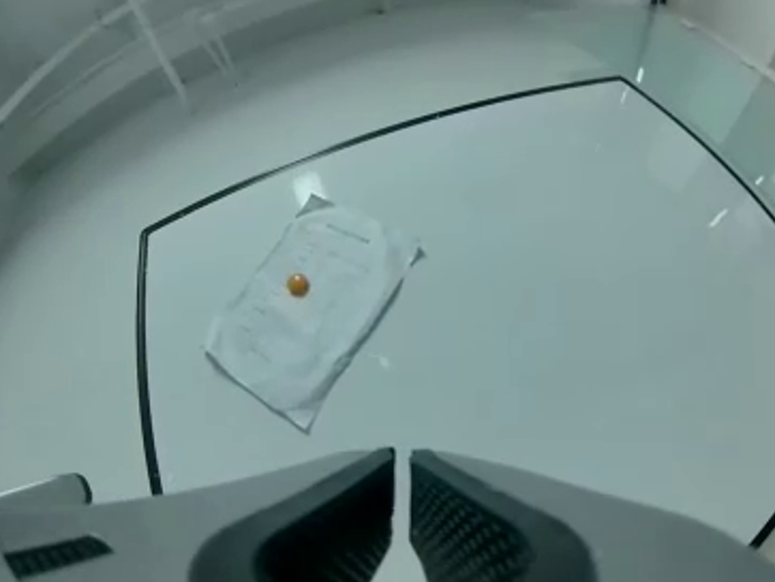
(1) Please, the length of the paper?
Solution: 0.303 m.
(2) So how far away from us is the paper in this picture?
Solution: 0.423 m.
